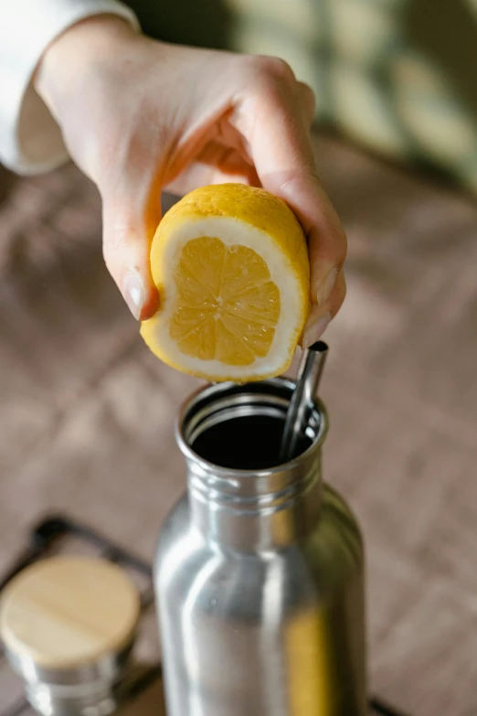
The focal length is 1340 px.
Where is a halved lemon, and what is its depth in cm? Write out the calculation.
Pixel: (228, 284)
Edges: (221, 379), (236, 184)
Span in pixels = √((236 − 221)² + (379 − 184)²) = 196 px
Physical span ≈ 7.1 cm
Distance from the camera = focal length × physical span ÷ span in pixels = 1340 × 7.1 ÷ 196 = 48.5 cm
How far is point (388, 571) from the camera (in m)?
0.719
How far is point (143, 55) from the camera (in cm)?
62.7
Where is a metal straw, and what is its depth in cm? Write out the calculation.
Pixel: (302, 398)
Edges: (283, 462), (320, 340)
Span in pixels = √((320 − 283)² + (462 − 340)²) = 127 px
Physical span ≈ 4.7 cm
Distance from the camera = focal length × physical span ÷ span in pixels = 1340 × 4.7 ÷ 127 = 49.6 cm
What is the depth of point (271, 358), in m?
0.492
